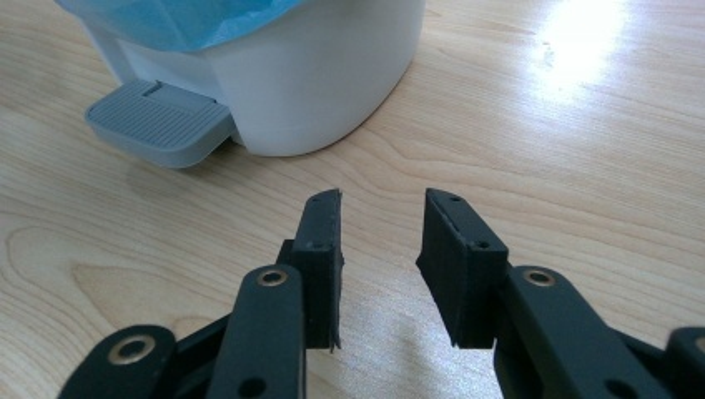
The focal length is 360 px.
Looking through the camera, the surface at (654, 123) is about 19.5 cm away.
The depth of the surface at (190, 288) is 14.5 cm.
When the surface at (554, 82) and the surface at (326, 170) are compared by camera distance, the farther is the surface at (554, 82).
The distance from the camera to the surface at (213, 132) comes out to 16.2 cm.
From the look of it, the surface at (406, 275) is 14.5 cm from the camera.
